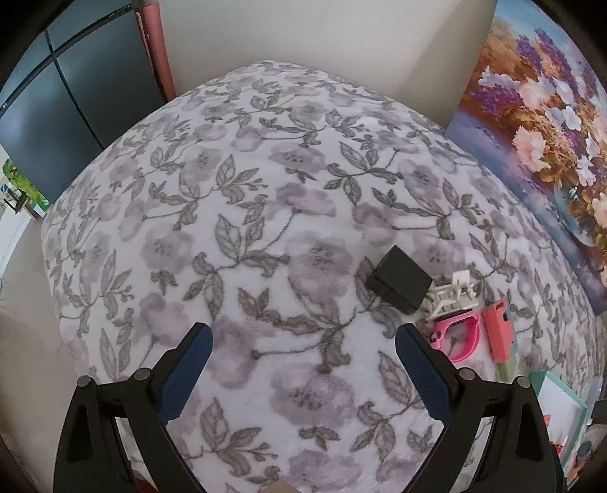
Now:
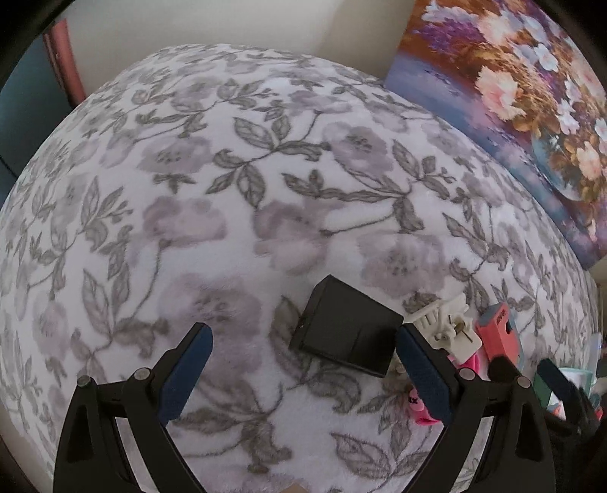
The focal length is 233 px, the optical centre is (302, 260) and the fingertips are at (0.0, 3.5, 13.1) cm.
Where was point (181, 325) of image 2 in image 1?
[300, 261]
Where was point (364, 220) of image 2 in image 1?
[417, 226]
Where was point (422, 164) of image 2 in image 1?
[461, 198]
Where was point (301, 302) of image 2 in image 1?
[375, 263]
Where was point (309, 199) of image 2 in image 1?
[387, 206]
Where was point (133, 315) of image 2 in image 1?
[263, 249]
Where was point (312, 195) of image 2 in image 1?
[389, 205]
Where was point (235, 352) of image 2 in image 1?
[332, 282]
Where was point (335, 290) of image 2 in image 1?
[399, 252]
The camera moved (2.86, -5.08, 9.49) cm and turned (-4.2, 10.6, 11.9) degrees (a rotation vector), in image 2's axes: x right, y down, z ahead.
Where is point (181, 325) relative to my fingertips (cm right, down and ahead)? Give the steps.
In image 1: (300, 261)
Lens distortion: too large to triangulate
Estimated depth ~ 12.4 cm
Right of the camera ~ -7.3 cm
Down from the camera ~ 4.0 cm
From the fingertips = (right, down, depth) - fingertips = (-7.3, 4.0, 12.4) - (0.0, 3.5, 13.1) = (-7.3, 0.5, -0.7) cm
Would closing now pinch that exact spot? no
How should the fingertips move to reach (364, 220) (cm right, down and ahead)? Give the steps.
In image 1: (417, 226)
Lens distortion: too large to triangulate
Estimated depth ~ 16.3 cm
Right of the camera ~ 4.5 cm
Down from the camera ~ -2.9 cm
From the fingertips = (right, down, depth) - fingertips = (4.5, -2.9, 16.3) - (0.0, 3.5, 13.1) = (4.5, -6.4, 3.2) cm
Would closing now pinch that exact spot? no
